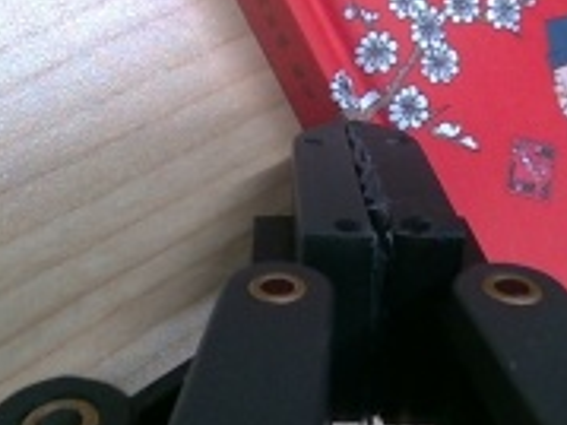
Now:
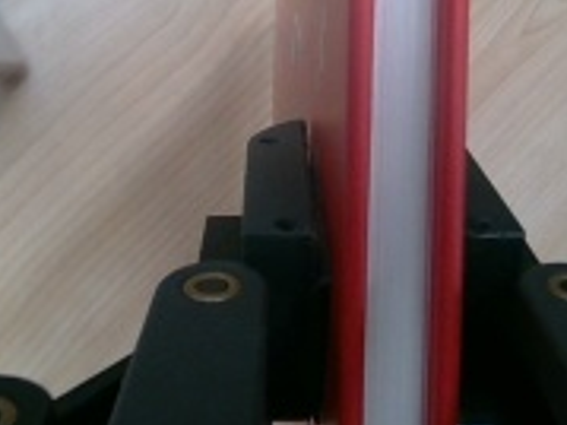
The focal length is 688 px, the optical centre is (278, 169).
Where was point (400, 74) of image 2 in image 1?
moved
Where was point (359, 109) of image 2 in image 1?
moved
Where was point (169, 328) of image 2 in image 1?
on the gripper
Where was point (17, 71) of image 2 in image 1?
out of view
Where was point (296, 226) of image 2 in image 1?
on the gripper
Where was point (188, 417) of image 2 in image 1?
on the gripper
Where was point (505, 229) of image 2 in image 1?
on the gripper
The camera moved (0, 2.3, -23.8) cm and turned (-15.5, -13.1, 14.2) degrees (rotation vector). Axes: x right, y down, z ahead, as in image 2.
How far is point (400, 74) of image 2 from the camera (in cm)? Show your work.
Same point in image 1: it moved, so can't triangulate
Depth: about 7.2 cm
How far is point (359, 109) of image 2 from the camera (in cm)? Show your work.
Same point in image 1: it moved, so can't triangulate
Depth: about 7.2 cm
